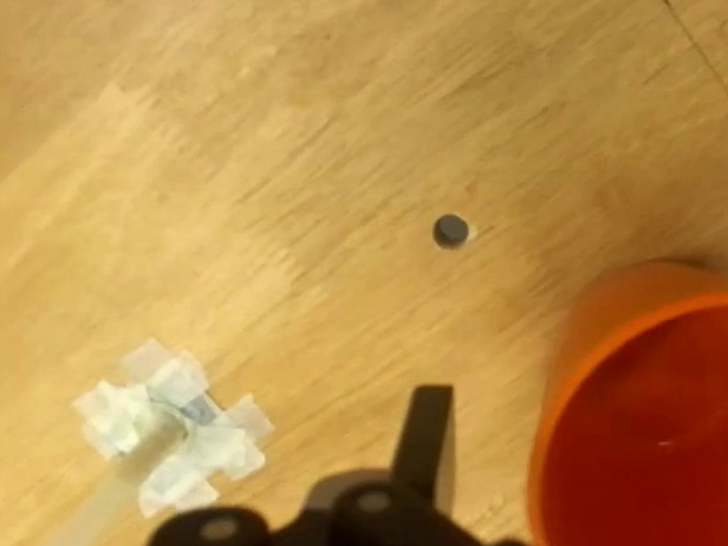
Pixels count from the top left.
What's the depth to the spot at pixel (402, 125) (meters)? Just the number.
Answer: 0.232
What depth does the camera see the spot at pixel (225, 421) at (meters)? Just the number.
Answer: 0.258
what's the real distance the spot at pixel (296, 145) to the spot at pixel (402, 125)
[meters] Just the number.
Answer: 0.029
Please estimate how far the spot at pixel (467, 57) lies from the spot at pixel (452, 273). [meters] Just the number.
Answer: 0.057
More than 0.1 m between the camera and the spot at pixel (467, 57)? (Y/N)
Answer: Y
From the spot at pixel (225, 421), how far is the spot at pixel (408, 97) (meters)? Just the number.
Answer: 0.106
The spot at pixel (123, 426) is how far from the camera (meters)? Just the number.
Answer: 0.263
